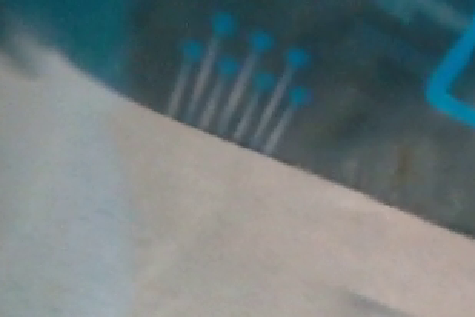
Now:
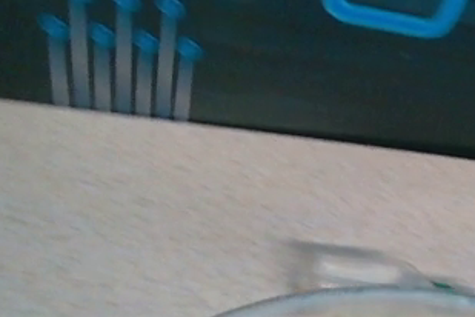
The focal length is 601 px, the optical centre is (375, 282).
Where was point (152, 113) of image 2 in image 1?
[244, 141]
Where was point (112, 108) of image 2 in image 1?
[212, 129]
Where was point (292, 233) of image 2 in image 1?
[345, 282]
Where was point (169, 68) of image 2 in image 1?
[273, 107]
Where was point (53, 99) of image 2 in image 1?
[166, 109]
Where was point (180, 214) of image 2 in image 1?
[251, 240]
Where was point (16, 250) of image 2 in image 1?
[103, 236]
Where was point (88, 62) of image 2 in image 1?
[206, 84]
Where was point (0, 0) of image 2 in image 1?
[153, 16]
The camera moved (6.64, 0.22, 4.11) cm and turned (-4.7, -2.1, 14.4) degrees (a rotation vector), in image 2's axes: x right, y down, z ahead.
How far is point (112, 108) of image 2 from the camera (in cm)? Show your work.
Match in image 1: (212, 129)
Lens distortion: small
Corrected for the turn = (212, 129) rotated by (4.7, 2.1, -14.4) degrees = (193, 121)
Parallax in x = 193 - 112 = 81 px
Pixels from centre = 193 - 375 = -182 px
Depth = (focal length * move right - pixels from centre * move ahead) / parallax = (601 * 6.64 - (-182) * 4.11) / 81 = (3990.64 - (-748.02)) / 81 = 4738.66 / 81 = 58.5 cm
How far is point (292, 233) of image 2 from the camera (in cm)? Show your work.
Match in image 1: (345, 282)
Lens distortion: small
Corrected for the turn = (345, 282) rotated by (4.7, 2.1, -14.4) degrees = (362, 238)
Parallax in x = 362 - 292 = 70 px
Pixels from centre = 362 - 375 = -13 px
Depth = (focal length * move right - pixels from centre * move ahead) / parallax = (601 * 6.64 - (-13) * 4.11) / 70 = (3990.64 - (-53.43)) / 70 = 4044.07 / 70 = 57.8 cm
